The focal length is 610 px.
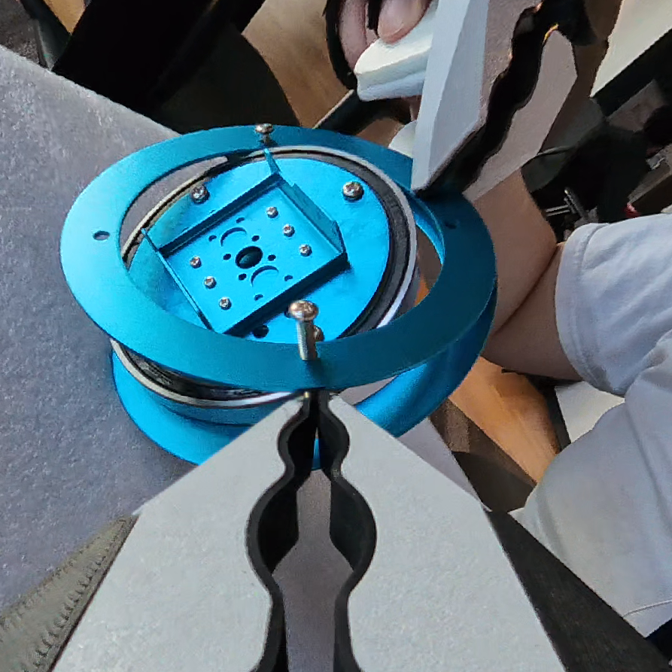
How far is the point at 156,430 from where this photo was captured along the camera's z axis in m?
0.17

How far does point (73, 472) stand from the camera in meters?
0.15

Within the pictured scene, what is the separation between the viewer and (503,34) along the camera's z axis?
21.2 centimetres

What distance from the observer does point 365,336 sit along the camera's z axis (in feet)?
0.51

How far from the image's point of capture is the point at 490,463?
24.67 inches

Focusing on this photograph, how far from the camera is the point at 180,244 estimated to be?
0.18 meters

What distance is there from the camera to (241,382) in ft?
0.46
